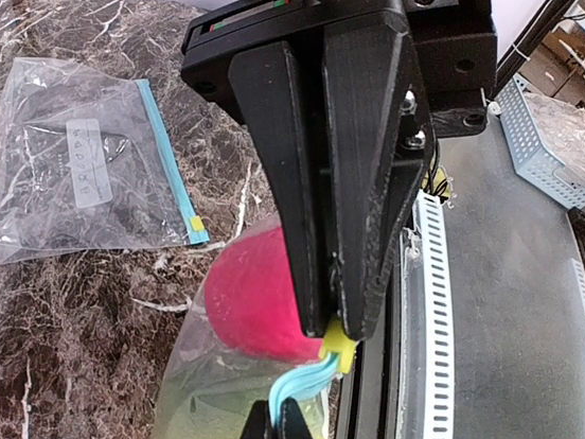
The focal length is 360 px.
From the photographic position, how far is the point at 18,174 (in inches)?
10.53

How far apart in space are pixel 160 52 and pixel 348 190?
444 millimetres

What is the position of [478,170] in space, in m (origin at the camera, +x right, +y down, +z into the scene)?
(0.296, -0.078, 0.525)

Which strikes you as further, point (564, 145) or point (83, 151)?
point (564, 145)

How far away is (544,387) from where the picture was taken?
34.7 cm

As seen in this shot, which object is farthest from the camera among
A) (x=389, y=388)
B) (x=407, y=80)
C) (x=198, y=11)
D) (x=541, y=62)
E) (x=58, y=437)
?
(x=541, y=62)

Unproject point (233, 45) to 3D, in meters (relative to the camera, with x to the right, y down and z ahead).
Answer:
(-0.016, -0.051, 0.096)

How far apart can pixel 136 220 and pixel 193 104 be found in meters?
0.165

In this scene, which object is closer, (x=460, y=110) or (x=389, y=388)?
(x=460, y=110)

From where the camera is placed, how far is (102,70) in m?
0.374

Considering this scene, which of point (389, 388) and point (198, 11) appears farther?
point (198, 11)

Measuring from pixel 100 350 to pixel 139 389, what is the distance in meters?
0.041

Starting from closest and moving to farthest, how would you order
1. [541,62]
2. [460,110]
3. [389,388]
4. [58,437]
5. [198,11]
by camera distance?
[460,110], [58,437], [389,388], [198,11], [541,62]

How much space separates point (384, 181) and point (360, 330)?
36 mm

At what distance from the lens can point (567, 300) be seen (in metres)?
0.451

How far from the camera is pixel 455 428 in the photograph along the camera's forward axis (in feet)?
0.936

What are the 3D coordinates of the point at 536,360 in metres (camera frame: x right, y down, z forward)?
(0.311, 0.174, 0.365)

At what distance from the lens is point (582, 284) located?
49.2 cm

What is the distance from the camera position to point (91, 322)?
236 millimetres

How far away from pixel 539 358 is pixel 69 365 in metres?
0.508

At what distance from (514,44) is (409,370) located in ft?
2.025

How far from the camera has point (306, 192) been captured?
3.44 inches

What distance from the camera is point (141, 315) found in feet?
0.834
